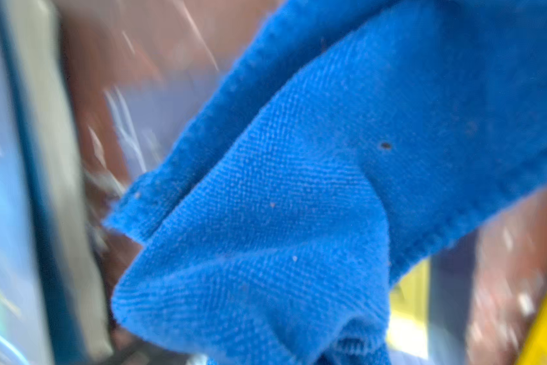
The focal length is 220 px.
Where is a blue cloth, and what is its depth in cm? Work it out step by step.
Position in the image: (389, 115)
Edges: (242, 57), (451, 242)
Size in pixels = √((451 − 242)² + (242 − 57)²) = 279 px
Real size ≈ 9.1 cm
Distance from the camera = focal length × real size / size in pixels = 220 × 9.1 / 279 = 7.2 cm
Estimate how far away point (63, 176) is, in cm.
10.6
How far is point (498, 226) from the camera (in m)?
0.076
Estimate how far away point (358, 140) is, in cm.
6.9
